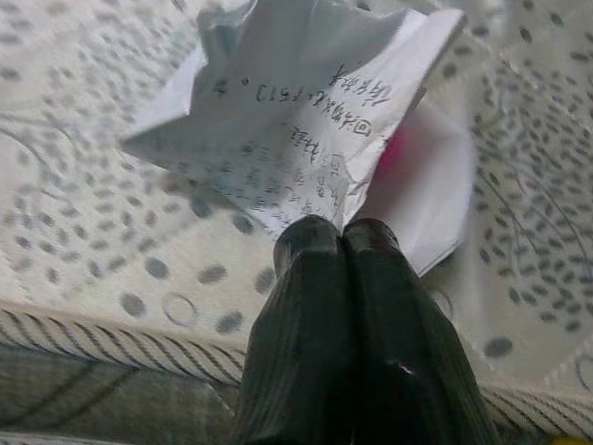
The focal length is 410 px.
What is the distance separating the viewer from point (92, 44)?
0.15 meters

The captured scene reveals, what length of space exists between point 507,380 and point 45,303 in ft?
0.43

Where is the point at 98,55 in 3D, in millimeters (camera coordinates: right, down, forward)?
(-70, -59, 145)

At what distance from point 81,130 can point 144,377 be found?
0.266 feet

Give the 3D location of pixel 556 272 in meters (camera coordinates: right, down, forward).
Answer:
(0.083, 0.016, 0.129)

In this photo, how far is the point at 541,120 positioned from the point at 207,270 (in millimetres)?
131

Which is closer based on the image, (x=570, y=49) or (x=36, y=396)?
(x=36, y=396)

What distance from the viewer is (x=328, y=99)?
12.5 centimetres

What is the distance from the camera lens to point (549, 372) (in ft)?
0.38

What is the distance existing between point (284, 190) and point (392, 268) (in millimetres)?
71

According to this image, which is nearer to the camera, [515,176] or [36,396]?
[36,396]

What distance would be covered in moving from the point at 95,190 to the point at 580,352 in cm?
15.3

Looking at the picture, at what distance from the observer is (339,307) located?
0.06 metres

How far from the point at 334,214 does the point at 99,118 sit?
8.5 cm

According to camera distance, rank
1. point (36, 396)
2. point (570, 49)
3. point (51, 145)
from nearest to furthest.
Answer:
point (36, 396)
point (51, 145)
point (570, 49)

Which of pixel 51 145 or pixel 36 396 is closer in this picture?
pixel 36 396

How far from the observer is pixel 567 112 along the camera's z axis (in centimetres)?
15.1

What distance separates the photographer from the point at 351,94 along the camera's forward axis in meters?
0.12

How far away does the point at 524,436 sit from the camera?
0.11 m

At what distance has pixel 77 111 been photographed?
137mm

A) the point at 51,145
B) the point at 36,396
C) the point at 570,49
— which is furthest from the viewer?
the point at 570,49

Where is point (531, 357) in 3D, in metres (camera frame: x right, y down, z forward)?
(0.068, 0.039, 0.118)

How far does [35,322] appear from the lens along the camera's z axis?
0.11m
